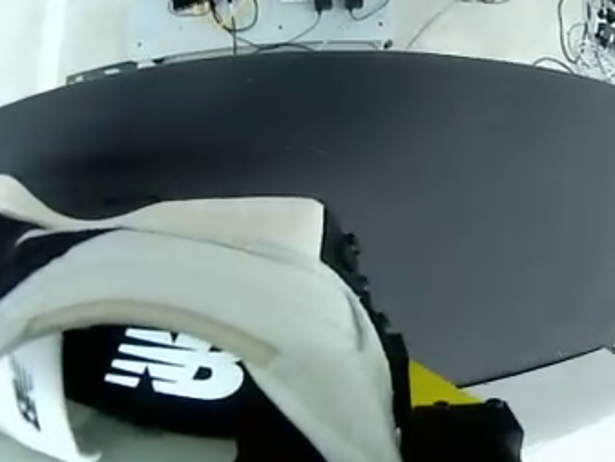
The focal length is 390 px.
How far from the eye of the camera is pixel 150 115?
0.368 m

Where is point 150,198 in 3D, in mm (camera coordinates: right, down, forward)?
(-169, -34, 386)

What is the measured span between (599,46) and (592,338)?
1.254 meters

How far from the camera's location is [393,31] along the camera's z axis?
97.5cm

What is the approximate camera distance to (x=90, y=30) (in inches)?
40.17

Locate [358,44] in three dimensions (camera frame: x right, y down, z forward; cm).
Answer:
(12.7, -51.9, 97.8)

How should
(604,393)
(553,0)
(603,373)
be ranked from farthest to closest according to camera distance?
(553,0) → (603,373) → (604,393)

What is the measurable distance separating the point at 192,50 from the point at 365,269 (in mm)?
884

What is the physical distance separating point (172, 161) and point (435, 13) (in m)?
1.032

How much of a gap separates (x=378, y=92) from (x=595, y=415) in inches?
17.50

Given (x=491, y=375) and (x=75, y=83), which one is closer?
(x=75, y=83)

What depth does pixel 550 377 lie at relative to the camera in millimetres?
412

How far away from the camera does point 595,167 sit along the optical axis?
380 mm

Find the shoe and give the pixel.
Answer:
(150,329)

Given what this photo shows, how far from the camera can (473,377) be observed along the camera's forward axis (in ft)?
1.429

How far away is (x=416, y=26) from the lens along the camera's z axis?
1031 millimetres

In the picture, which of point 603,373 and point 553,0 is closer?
point 603,373

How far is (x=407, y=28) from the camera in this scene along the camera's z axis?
103.1 centimetres
